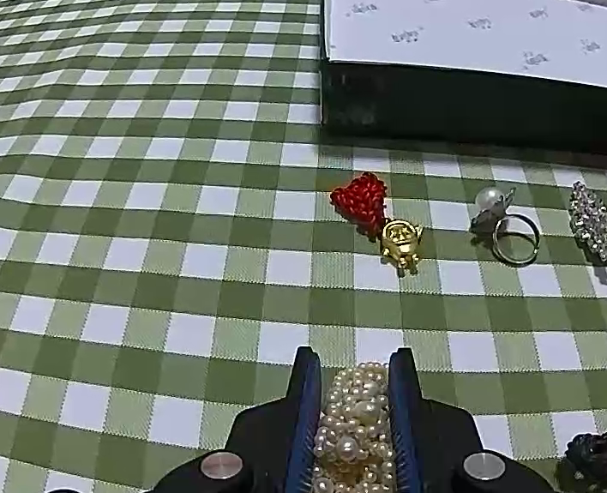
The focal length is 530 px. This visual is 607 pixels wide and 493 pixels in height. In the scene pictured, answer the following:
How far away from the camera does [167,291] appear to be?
168 mm

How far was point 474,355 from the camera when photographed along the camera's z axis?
0.500 ft

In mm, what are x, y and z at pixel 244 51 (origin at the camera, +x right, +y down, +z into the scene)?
(-33, -103, 268)

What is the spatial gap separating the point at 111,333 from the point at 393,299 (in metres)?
0.090

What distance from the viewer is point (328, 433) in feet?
0.376

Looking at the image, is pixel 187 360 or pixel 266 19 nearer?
pixel 187 360

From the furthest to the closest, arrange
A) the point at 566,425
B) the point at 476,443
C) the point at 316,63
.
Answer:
1. the point at 316,63
2. the point at 566,425
3. the point at 476,443

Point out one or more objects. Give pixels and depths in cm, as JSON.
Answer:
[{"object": "tablecloth", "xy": [56, 214], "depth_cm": 19.1}]

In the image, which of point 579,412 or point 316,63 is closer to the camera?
point 579,412

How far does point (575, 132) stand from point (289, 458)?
0.633 feet

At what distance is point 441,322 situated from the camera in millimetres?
160

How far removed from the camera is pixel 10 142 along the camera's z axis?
22.1 centimetres

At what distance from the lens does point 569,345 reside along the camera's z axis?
0.502 feet

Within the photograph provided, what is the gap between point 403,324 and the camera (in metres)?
0.160

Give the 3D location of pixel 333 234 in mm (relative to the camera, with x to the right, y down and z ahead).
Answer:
(11, -4, 184)

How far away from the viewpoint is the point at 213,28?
28.7 cm

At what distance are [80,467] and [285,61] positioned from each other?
21.1 cm

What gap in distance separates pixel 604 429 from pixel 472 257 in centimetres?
7.5
